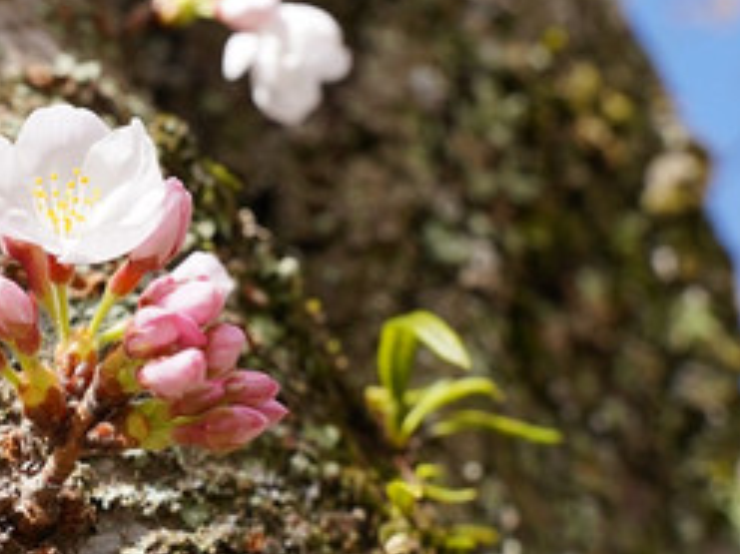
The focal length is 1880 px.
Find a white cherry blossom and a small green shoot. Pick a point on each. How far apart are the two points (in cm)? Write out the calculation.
White cherry blossom: at (64, 184), depth ~ 26.4 cm
Small green shoot: at (435, 420), depth ~ 35.5 cm
Difference across the image ~ 7.9 cm
Depth difference = 35.5 - 26.4 = 9.1 cm
Straight-line distance = sqrt(difference across the image**2 + depth difference**2) = sqrt(7.9**2 + 9.1**2) = 12.1 cm
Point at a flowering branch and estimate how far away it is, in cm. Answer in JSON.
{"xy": [136, 312], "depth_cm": 26.0}
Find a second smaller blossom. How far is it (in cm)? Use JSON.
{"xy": [262, 34], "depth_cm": 34.3}
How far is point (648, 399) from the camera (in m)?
0.426
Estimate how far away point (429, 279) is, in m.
0.393
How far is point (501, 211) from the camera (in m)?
0.420
